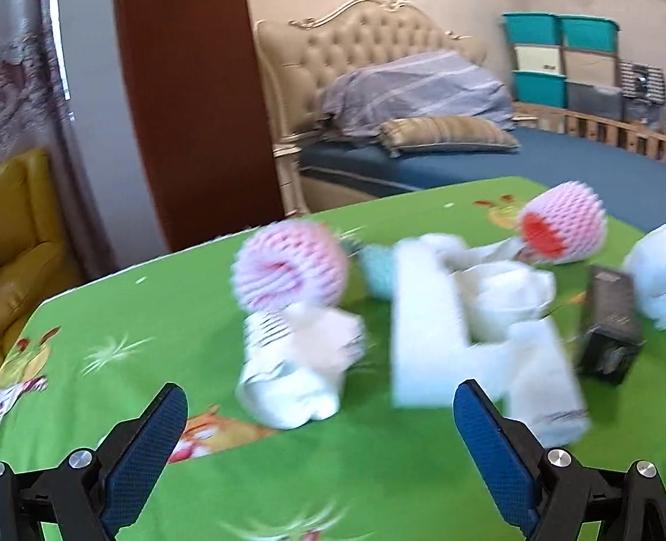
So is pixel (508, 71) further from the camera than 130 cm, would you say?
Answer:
Yep.
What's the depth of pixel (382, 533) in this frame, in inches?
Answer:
4.8 in.
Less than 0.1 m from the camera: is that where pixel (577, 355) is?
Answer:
Nope.
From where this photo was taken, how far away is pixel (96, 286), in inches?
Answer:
15.1 in.
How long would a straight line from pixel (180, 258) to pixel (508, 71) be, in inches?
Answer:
146.5 in.
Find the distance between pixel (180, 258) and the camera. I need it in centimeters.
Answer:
40.9 cm.
